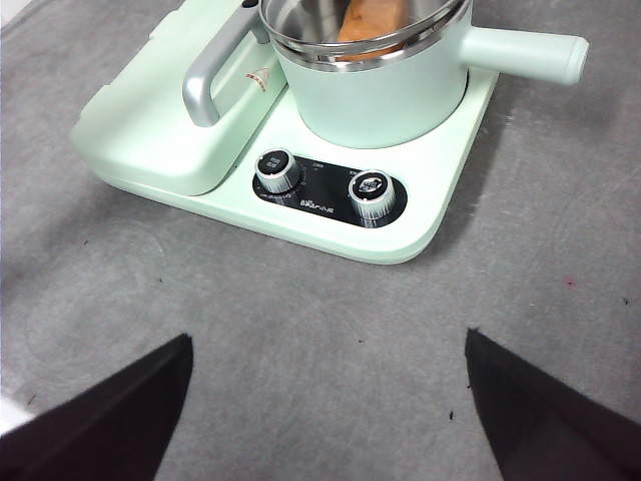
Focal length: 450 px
Treated as a south-up map, would the lid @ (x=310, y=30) lie to the north of the knob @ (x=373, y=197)? No.
In pixel coordinates where y counts downward from the top row, which of the lid or the knob has the smaller y value? The lid.
